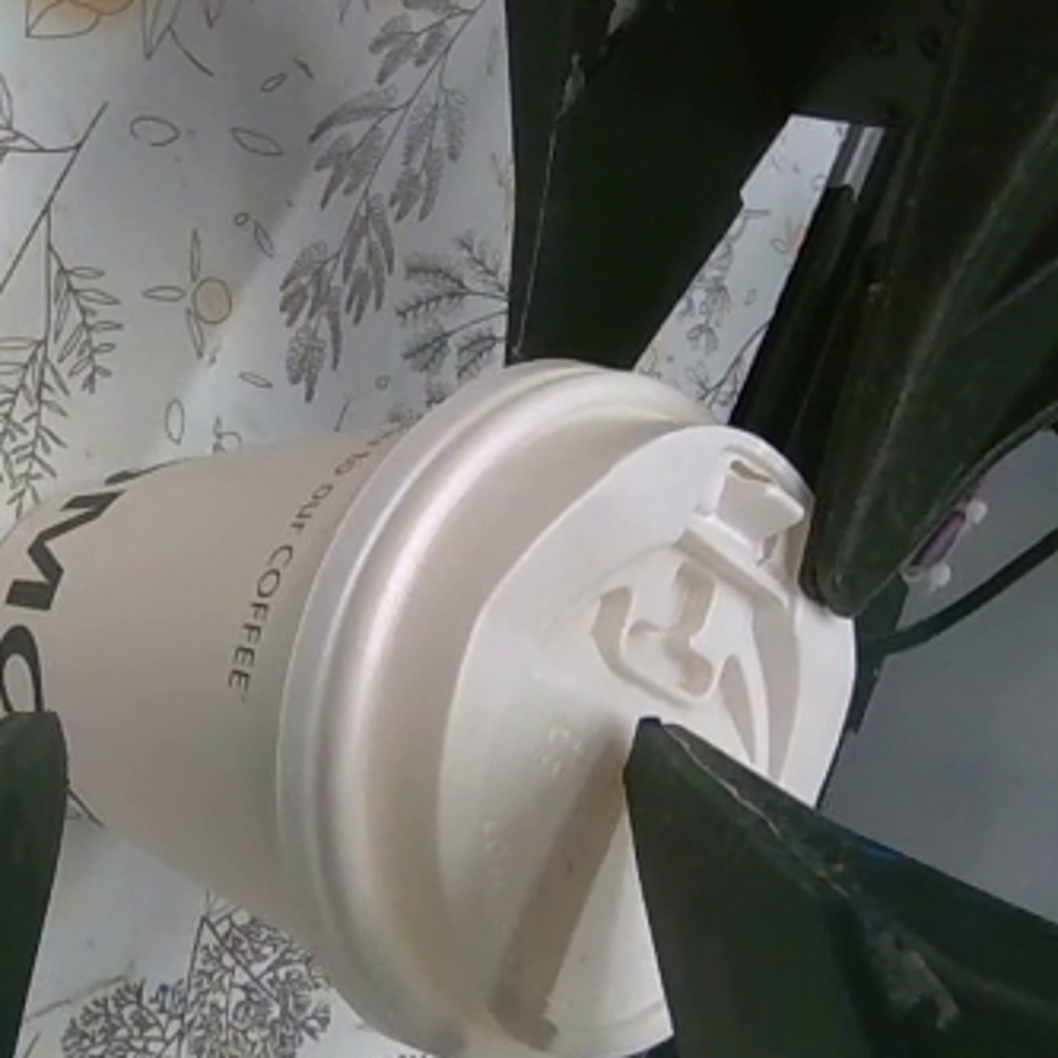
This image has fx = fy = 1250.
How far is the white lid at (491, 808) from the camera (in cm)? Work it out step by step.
Real span ≈ 7.9 cm
Edge pixels: (371, 1017), (714, 426)
Span in pixels = √((714 - 371)² + (1017 - 426)²) = 683 px
Depth = focal length × real span / span in pixels = 1250 × 7.9 / 683 = 14.5 cm
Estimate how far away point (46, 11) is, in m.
0.221
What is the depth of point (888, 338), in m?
0.143
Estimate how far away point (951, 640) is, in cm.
50.9
